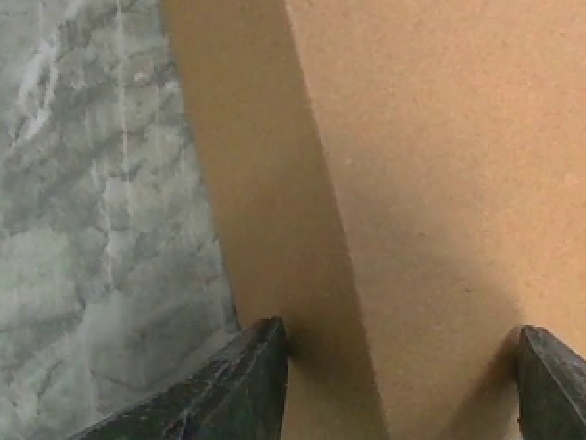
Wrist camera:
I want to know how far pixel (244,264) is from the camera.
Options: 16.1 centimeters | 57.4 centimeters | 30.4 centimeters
16.1 centimeters
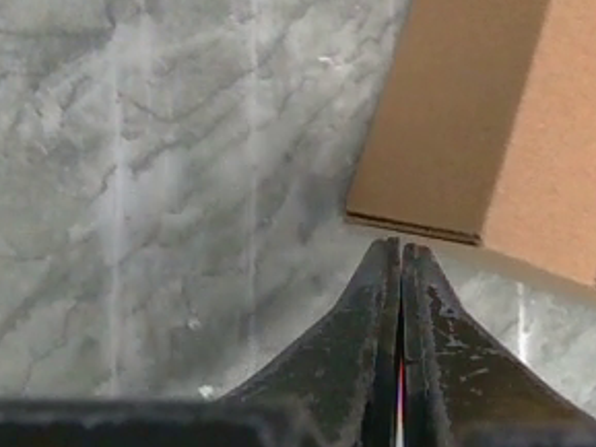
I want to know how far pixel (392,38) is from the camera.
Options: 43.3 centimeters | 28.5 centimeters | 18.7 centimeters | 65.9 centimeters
18.7 centimeters
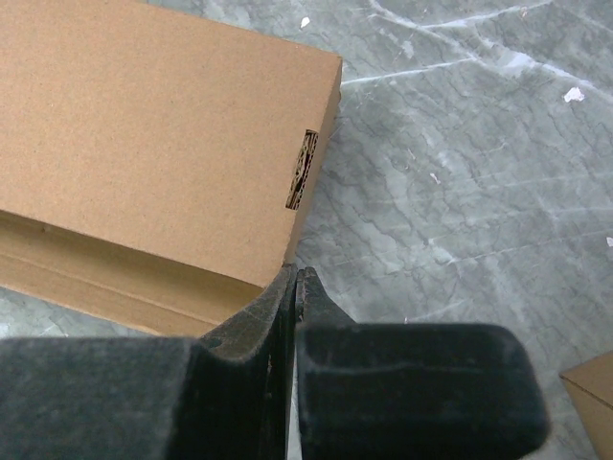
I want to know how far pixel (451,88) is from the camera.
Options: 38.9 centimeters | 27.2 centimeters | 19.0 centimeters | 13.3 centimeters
19.0 centimeters
